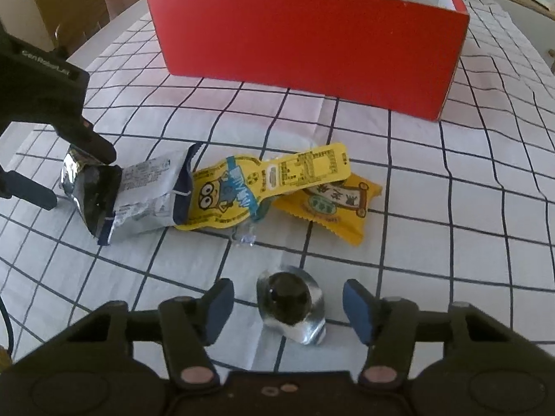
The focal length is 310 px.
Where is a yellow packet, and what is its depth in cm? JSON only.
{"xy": [230, 191], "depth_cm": 18.3}
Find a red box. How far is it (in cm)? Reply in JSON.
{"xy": [346, 42], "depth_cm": 20.4}
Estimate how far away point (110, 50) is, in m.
0.354
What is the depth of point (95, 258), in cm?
18.3
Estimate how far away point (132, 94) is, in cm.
28.1
